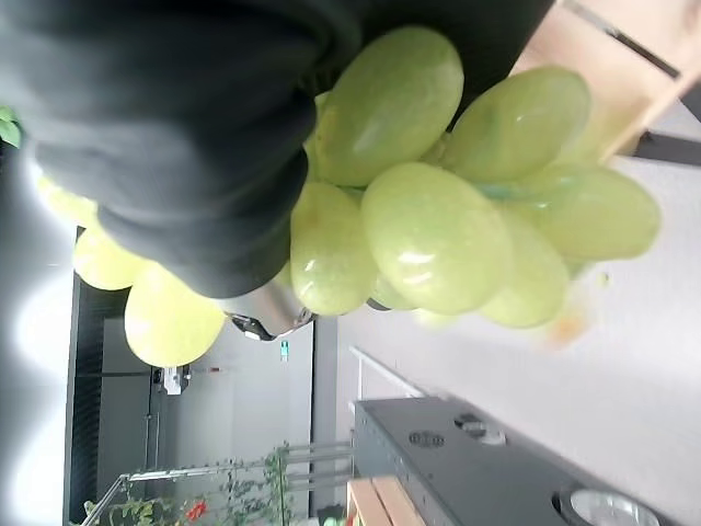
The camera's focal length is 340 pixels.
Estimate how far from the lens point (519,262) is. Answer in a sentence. The distance between the lens and point (519,262) is 7.2 cm.
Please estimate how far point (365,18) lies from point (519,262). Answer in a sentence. In the real scene, point (365,18) and point (519,262) are separated by 5.7 cm, point to point.
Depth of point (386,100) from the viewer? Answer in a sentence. The camera depth at point (386,100) is 7.5 cm.
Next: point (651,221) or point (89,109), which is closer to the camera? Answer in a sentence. In the depth comparison of point (651,221) and point (89,109), the closer one is point (89,109).
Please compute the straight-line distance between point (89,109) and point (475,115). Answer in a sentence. As the crow flies, point (89,109) to point (475,115) is 8.1 cm.
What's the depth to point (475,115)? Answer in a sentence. Point (475,115) appears at a camera distance of 8.6 cm.
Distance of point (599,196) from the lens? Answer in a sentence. Point (599,196) is at a depth of 8.0 cm.
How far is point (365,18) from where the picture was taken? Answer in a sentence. Point (365,18) has a depth from the camera of 6.6 cm.
